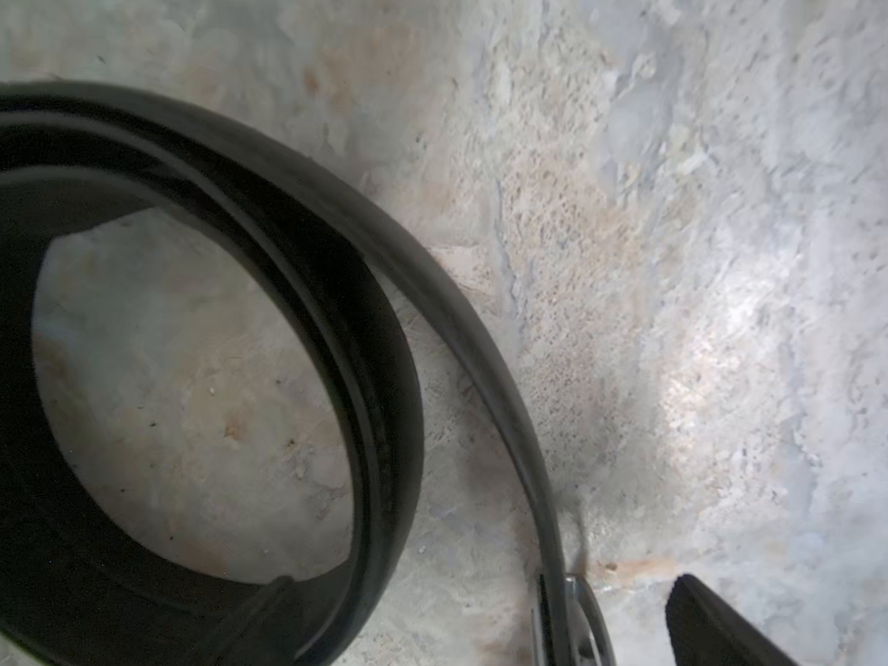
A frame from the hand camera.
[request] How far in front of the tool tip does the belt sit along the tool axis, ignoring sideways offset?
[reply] approximately 0.031 meters
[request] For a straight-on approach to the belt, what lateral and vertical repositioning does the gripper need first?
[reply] 0.091 meters left, 0.086 meters up
